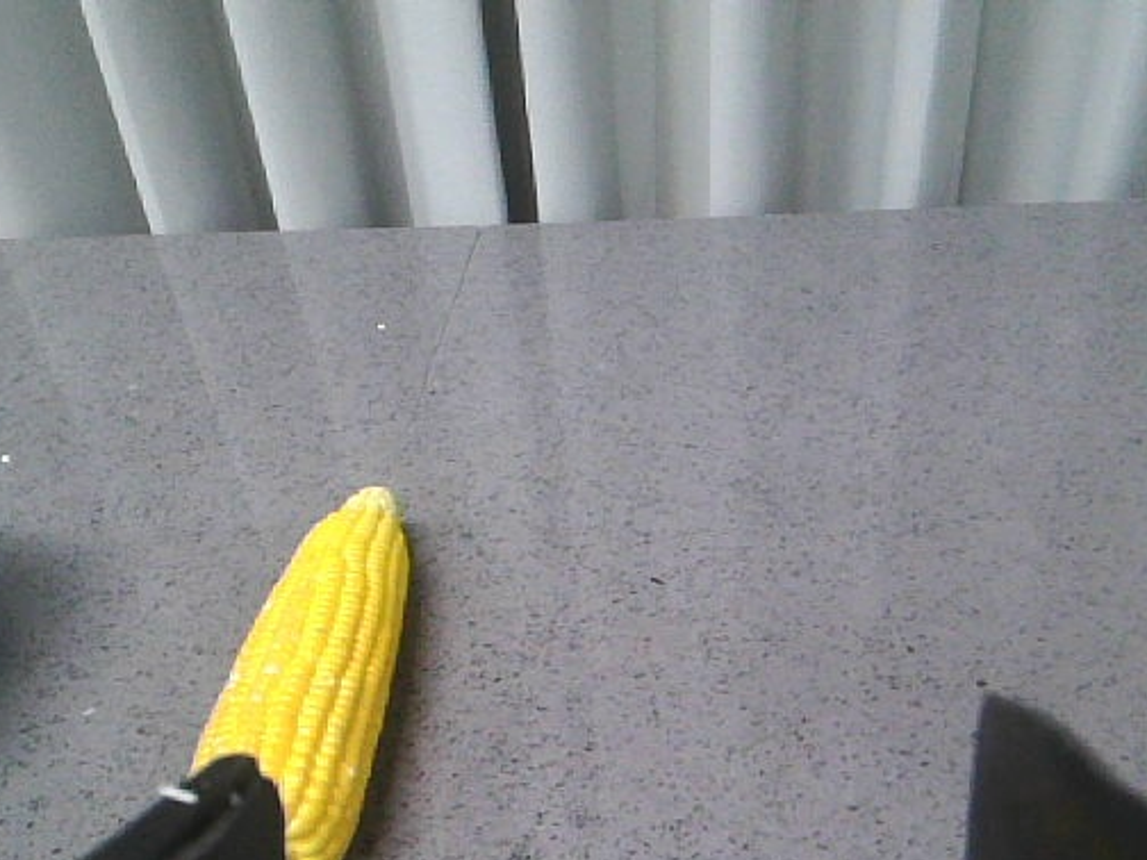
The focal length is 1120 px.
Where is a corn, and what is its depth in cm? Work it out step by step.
Position in the image: (303, 699)
Endpoints: (234, 664), (384, 701)
Apparent size = √((384 − 234)² + (701 − 664)²) = 154 px
True size ≈ 4.8 cm
Depth = focal length × true size ÷ apparent size = 1120 × 4.8 ÷ 154 = 34.9 cm
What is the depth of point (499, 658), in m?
0.41
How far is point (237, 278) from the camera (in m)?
0.69
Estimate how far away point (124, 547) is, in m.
0.48
